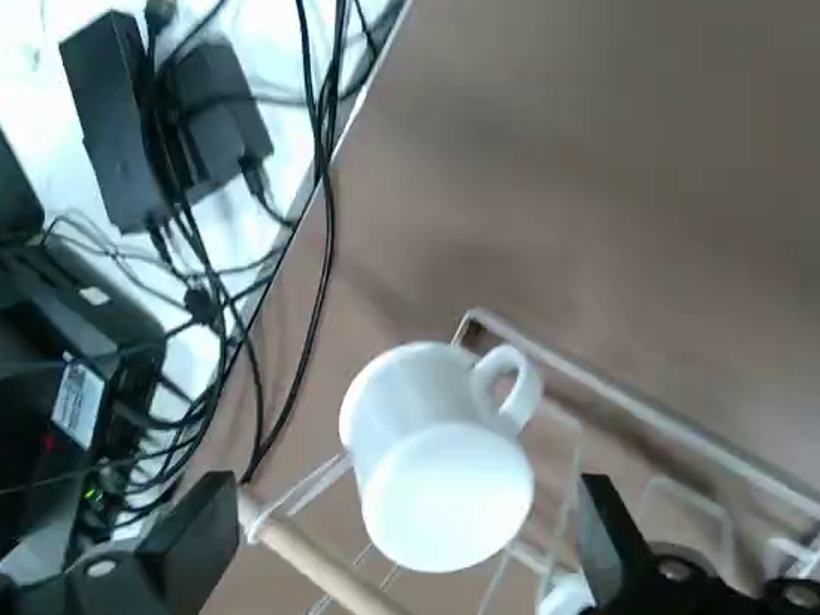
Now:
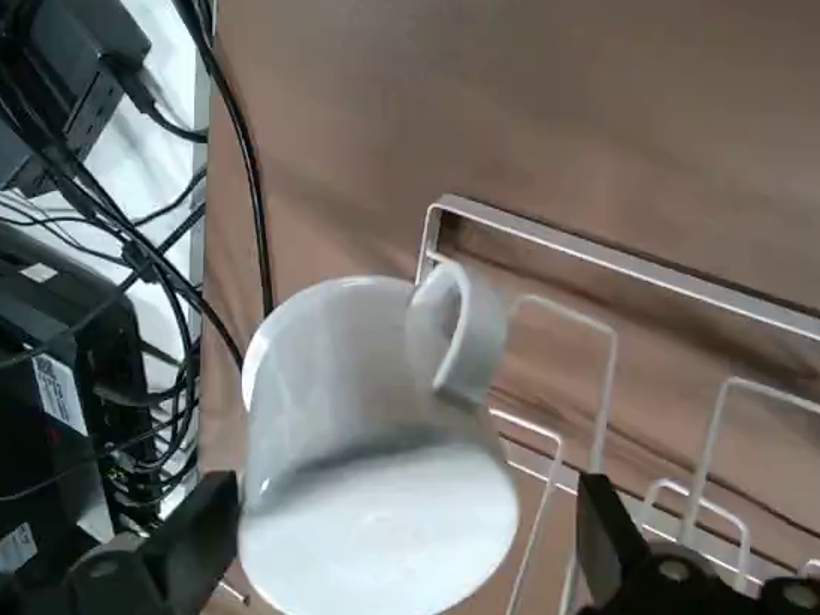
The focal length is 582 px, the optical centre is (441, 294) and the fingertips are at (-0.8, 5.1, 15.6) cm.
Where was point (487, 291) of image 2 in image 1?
[530, 370]
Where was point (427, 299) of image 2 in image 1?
[485, 368]
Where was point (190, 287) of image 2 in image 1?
[242, 337]
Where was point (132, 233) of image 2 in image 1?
[212, 281]
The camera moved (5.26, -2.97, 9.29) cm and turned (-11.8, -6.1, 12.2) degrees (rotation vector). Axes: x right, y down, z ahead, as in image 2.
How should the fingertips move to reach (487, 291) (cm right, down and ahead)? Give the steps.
Match in image 1: (530, 370)
Lens distortion: small
With the camera's turn undone = (530, 370) rotated by (11.8, 6.1, -12.2) degrees = (596, 223)
Parallax in x = 596 - 487 = 109 px
Pixels from centre = 596 - 441 = 155 px
Depth = (focal length · move right - pixels from centre · move ahead) / parallax = (582 · 5.26 - 155 · 9.29) / 109 = (3061.32 - 1439.95) / 109 = 1621.37 / 109 = 14.9 cm
Right of the camera = (x - centre x) · depth / focal length = (487 - 441) · 14.9 / 582 = 1.2 cm
Down from the camera = (y - centre y) · depth / focal length = (291 - 294) · 14.9 / 582 = -0.1 cm
From the fingertips = (right, down, depth) - fingertips = (1.2, -0.1, 14.9) - (-0.8, 5.1, 15.6) = (2.0, -5.2, -0.7) cm
Between the fingers? no
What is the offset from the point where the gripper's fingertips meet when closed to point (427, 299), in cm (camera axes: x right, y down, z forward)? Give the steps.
Match in image 1: (485, 368)
Lens distortion: small
With the camera's turn undone = (485, 368) rotated by (11.8, 6.1, -12.2) degrees = (550, 231)
Parallax in x = 550 - 427 = 123 px
Pixels from centre = 550 - 441 = 109 px
Depth = (focal length · move right - pixels from centre · move ahead) / parallax = (582 · 5.26 - 109 · 9.29) / 123 = (3061.32 - 1012.61) / 123 = 2048.71 / 123 = 16.7 cm
Right of the camera = (x - centre x) · depth / focal length = (427 - 441) · 16.7 / 582 = -0.4 cm
Down from the camera = (y - centre y) · depth / focal length = (299 - 294) · 16.7 / 582 = 0.1 cm
From the fingertips = (right, down, depth) - fingertips = (-0.4, 0.1, 16.7) - (-0.8, 5.1, 15.6) = (0.4, -5.0, 1.1) cm
Between the fingers? no
